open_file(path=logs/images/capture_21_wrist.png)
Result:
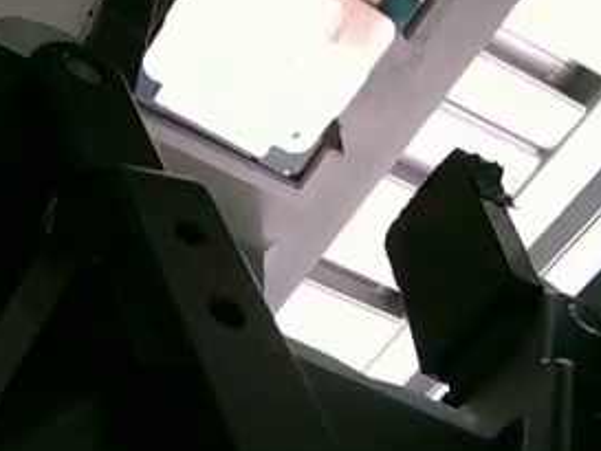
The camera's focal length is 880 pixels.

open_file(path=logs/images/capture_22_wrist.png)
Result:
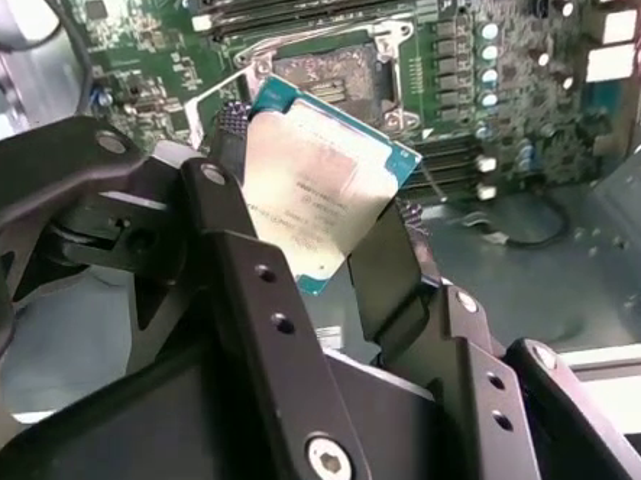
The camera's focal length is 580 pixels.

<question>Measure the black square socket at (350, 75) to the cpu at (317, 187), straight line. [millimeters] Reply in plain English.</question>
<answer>~206 millimetres</answer>
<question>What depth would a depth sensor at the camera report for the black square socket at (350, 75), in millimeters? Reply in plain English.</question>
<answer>Around 336 millimetres.</answer>
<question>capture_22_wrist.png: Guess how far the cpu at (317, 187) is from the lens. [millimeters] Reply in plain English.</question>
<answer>148 millimetres, roughly.</answer>
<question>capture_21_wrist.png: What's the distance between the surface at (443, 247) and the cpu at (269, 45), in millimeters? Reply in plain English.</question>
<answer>Close to 62 millimetres.</answer>
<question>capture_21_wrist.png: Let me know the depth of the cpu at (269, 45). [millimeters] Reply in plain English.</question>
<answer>Roughly 180 millimetres from the viewpoint.</answer>
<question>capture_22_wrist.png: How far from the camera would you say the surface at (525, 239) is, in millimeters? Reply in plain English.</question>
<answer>Maybe 349 millimetres.</answer>
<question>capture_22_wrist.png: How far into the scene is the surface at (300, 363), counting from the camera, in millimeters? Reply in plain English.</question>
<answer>Close to 74 millimetres.</answer>
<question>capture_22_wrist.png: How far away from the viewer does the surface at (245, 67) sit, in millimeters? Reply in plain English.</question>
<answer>The depth is 330 millimetres.</answer>
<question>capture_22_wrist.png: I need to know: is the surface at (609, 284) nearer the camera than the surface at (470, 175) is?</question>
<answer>Yes</answer>
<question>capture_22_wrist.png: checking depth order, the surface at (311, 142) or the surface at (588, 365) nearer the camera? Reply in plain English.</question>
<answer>The surface at (311, 142) sits closer.</answer>
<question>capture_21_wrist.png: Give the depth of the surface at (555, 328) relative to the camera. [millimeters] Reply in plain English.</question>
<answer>Maybe 116 millimetres.</answer>
